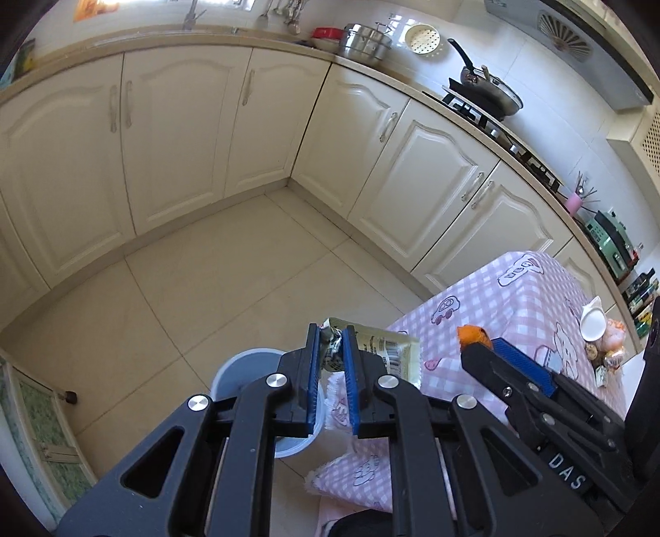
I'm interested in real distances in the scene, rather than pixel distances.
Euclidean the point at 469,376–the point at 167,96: 35.4 in
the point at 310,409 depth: 2.8 in
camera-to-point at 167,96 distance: 19.3 in
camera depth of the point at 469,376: 8.5 in
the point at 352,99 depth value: 35.9 in
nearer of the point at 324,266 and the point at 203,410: The point at 203,410
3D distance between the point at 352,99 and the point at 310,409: 45.0 in
